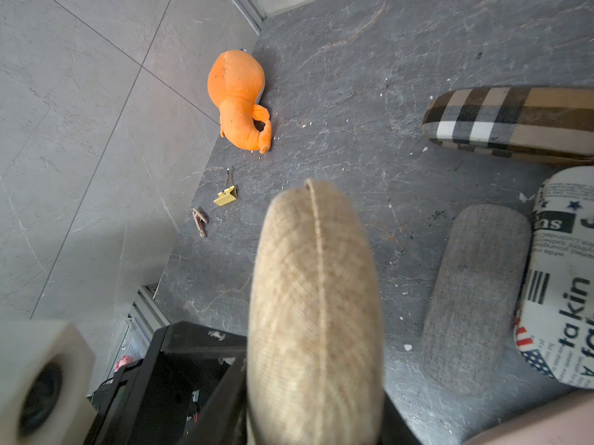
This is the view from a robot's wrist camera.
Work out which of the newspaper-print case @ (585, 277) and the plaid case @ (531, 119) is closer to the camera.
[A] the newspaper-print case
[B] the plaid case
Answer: A
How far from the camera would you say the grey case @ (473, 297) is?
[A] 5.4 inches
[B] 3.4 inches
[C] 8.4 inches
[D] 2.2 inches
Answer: C
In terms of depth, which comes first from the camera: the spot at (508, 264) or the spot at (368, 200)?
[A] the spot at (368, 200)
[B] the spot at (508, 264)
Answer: B
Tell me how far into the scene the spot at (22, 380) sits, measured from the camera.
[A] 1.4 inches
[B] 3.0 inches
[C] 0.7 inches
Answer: B
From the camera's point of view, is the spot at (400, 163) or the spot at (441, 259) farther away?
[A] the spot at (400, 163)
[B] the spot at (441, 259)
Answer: A
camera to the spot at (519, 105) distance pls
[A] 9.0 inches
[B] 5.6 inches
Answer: A
